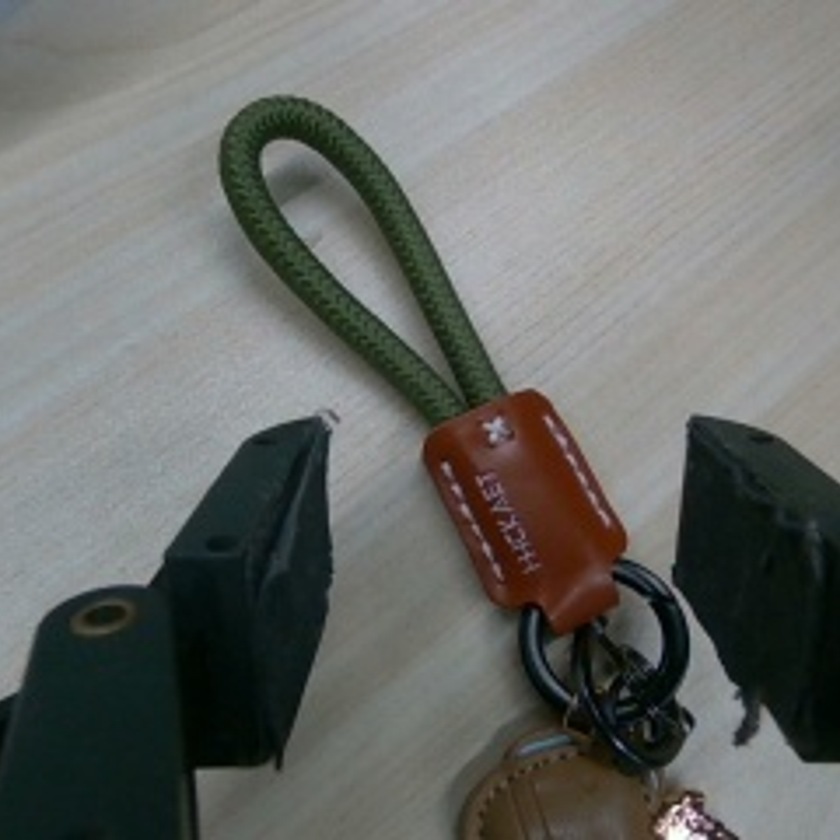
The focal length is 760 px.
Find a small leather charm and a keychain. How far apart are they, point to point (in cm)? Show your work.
Small leather charm: pixel (526, 505), depth ~ 12.4 cm
Keychain: pixel (575, 785), depth ~ 11.6 cm
Difference across the image ~ 4.2 cm
Depth difference = 12.4 - 11.6 = 0.8 cm
Distance = sqrt(difference across the image**2 + depth difference**2) = sqrt(4.2**2 + 0.8**2) = 4.3 cm
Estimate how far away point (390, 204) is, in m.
0.140
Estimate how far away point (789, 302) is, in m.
0.157
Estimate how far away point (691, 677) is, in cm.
13.5
